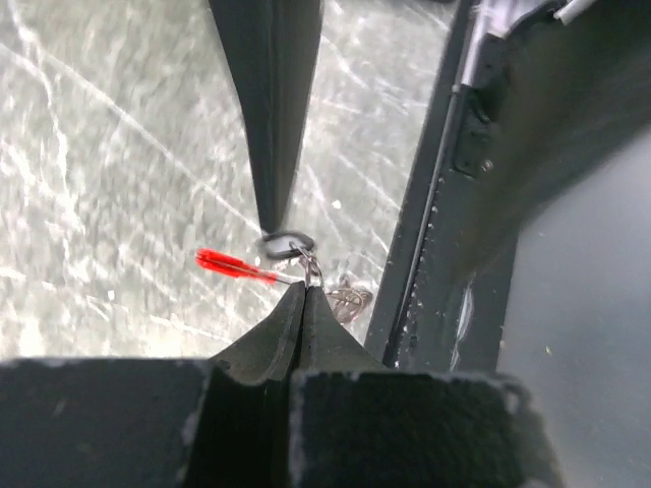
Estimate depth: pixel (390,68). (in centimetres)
48.6 centimetres.
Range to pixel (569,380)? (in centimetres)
46.0 centimetres.
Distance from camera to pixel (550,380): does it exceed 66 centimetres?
No.
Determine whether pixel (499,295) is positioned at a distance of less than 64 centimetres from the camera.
Yes.
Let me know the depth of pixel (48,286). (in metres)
0.369 metres.
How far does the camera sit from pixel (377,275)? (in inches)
17.2 inches.
